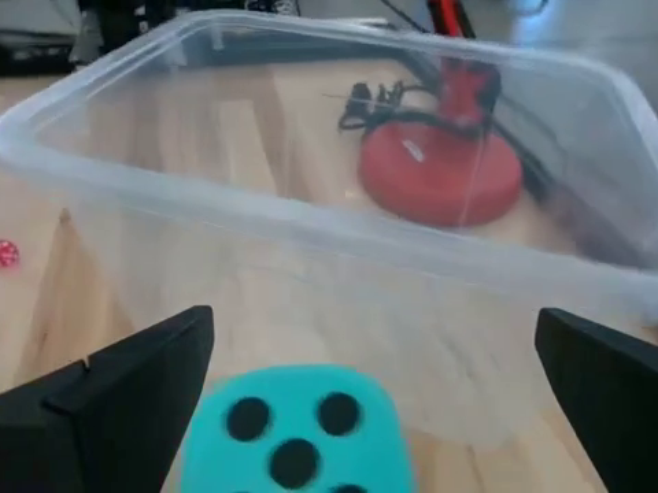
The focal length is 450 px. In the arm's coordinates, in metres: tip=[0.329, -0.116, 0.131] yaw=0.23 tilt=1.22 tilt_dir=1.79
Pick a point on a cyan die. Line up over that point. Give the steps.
Cyan die: at (294, 433)
Spot straight below the gripper: (360, 446)
Offset right in the image ≈ -0.024 m
Offset up in the image ≈ 0.004 m
Image right, in the arm's axes = (cos(yaw), sin(yaw)) = (cos(0.23), sin(0.23)) = (0.974, 0.228)
Image up, in the arm's axes = (-sin(yaw), cos(yaw)) = (-0.228, 0.974)
Move = offset right · image right + offset up · image up = -0.024 · (0.974, 0.228) + 0.004 · (-0.228, 0.974) = (-0.024, -0.002) m
New position = tip + move = (0.329, -0.116) + (-0.024, -0.002) = (0.305, -0.118) m
Length of the move = √((-0.024)² + (-0.002)²) = 0.024 m
Lined up already (within 0.02 m)? 0.024 ≥ 0.02, so no
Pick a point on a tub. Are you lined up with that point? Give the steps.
Tub: at (350, 233)
Spot straight below the gripper: (360, 446)
Offset right in the image ≈ -0.006 m
Offset up in the image ≈ 0.032 m
Image right, in the arm's axes = (cos(yaw), sin(yaw)) = (cos(0.23), sin(0.23)) = (0.974, 0.228)
Image up, in the arm's axes = (-sin(yaw), cos(yaw)) = (-0.228, 0.974)
Move = offset right · image right + offset up · image up = -0.006 · (0.974, 0.228) + 0.032 · (-0.228, 0.974) = (-0.013, 0.030) m
New position = tip + move = (0.329, -0.116) + (-0.013, 0.030) = (0.316, -0.086) m
Length of the move = √((-0.013)² + 0.030²) = 0.033 m
Lined up (within 0.02 m)? 0.033 ≥ 0.02, so no
